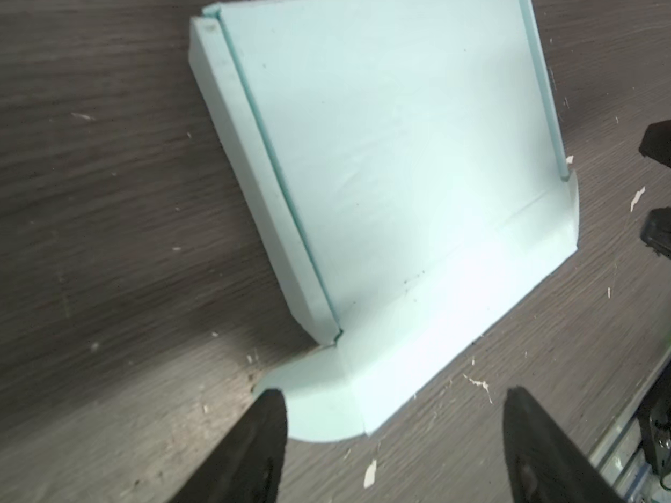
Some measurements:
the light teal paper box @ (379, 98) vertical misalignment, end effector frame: 6.3 cm up
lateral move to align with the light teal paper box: 0.3 cm to the left
